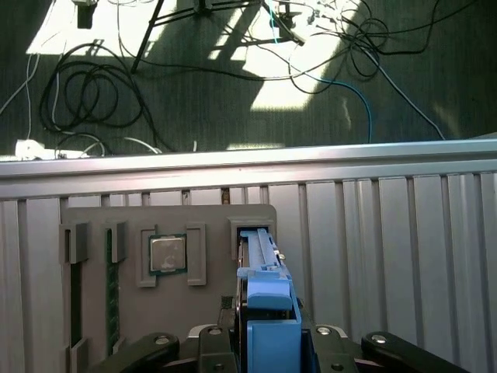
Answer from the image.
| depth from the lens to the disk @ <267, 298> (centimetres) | 12.0 |
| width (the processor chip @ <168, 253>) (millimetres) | 33 |
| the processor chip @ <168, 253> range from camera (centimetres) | 29.1 |
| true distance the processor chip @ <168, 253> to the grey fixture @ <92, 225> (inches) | 3.1 |
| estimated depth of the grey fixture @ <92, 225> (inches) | 11.5 |
